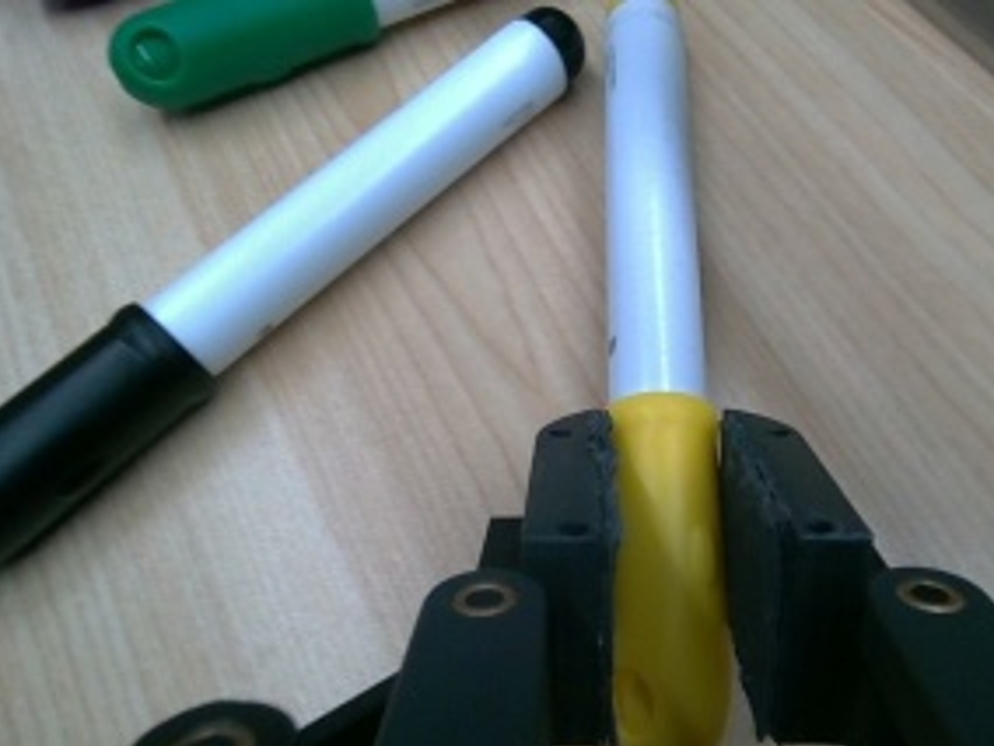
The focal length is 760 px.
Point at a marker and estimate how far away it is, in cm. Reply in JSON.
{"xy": [670, 653], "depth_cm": 8.3}
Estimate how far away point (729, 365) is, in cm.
12.7
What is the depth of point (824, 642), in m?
0.07
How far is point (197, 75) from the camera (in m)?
0.14
